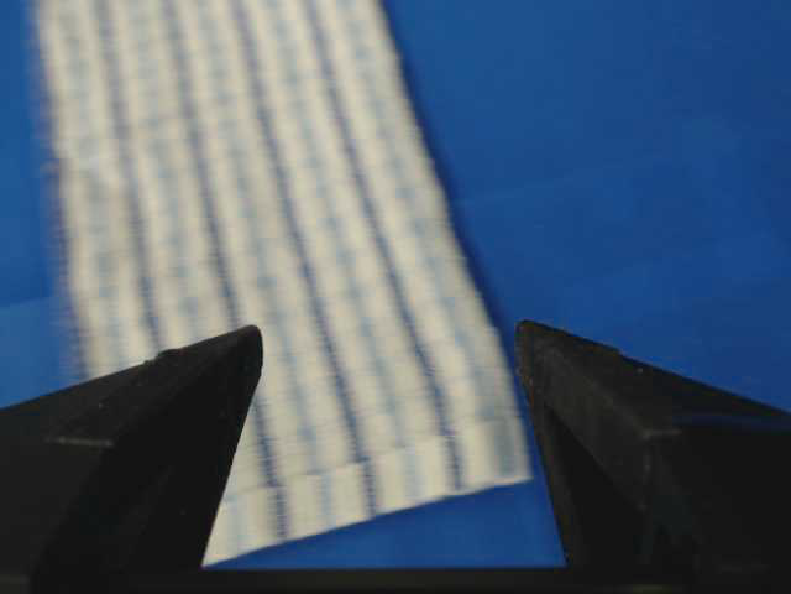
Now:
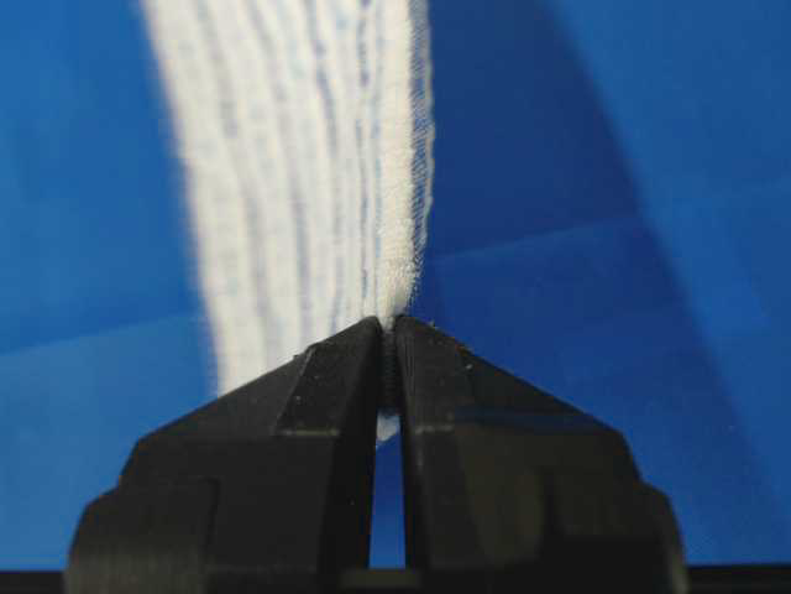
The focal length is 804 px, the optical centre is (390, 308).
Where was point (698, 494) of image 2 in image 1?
hidden
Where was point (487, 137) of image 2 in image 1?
[489, 80]
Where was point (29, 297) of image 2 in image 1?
out of view
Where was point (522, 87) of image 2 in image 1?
[525, 27]
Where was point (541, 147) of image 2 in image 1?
[548, 90]
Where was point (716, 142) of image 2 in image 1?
[735, 82]
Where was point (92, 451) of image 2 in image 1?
hidden
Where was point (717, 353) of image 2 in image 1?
[743, 303]
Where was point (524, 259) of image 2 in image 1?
[531, 206]
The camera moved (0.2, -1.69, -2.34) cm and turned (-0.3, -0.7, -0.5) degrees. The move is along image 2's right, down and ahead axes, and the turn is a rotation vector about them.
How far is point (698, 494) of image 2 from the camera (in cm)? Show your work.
Match in image 1: hidden, so can't triangulate
Depth ≈ 25.3 cm
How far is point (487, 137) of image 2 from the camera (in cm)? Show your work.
Match in image 1: (489, 80)
Lens distortion: small
Corrected for the turn = (489, 80) rotated by (0.3, 0.7, 0.5) degrees = (501, 76)
Disparity in y = 76 - 137 = -61 px
Pixels from centre = 76 - 308 = -232 px
Depth = (focal length × move down - pixels from centre × move ahead) / disparity = (804 × (-1.69) - (-232) × (-2.34)) / (-61) = (-1358.76 - 542.88) / (-61) = -1901.64 / (-61) = 31.2 cm
